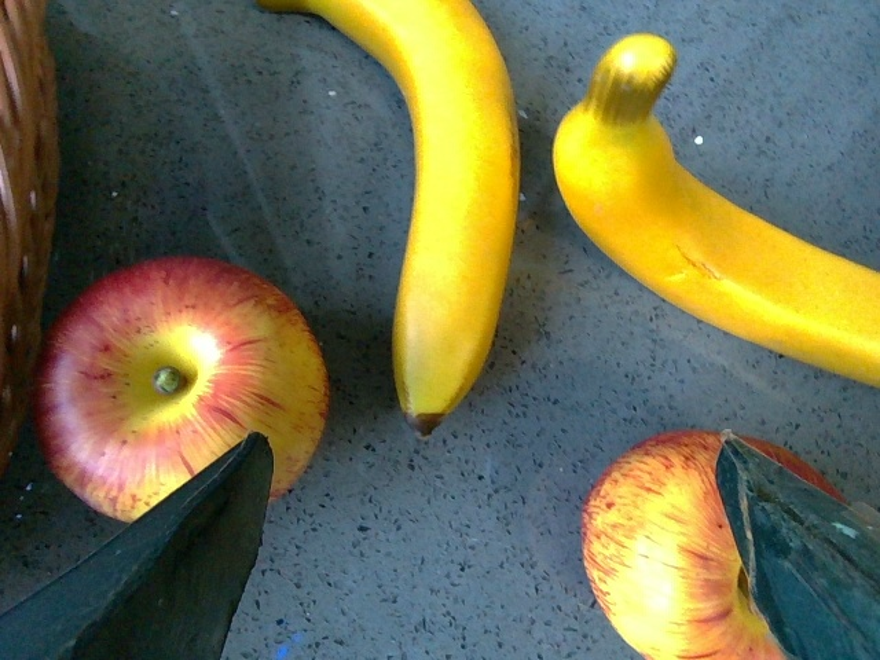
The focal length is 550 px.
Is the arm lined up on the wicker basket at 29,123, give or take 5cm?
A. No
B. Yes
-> A.
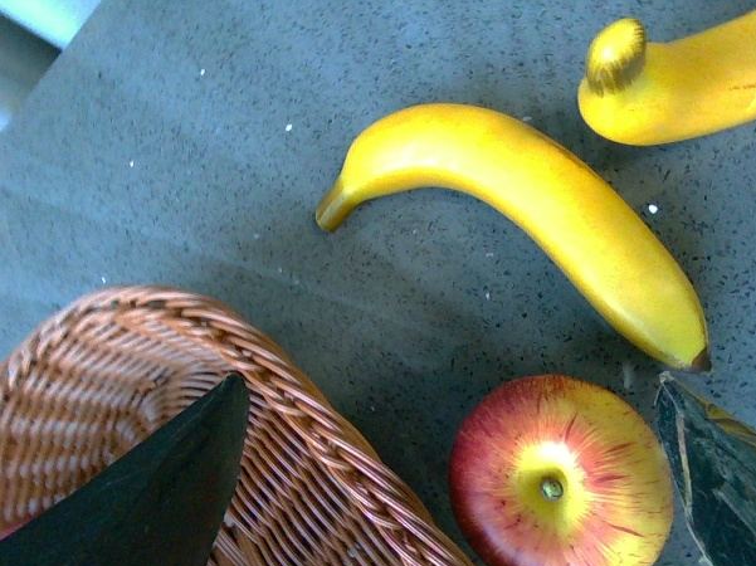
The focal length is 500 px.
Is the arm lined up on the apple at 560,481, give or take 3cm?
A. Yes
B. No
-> B.
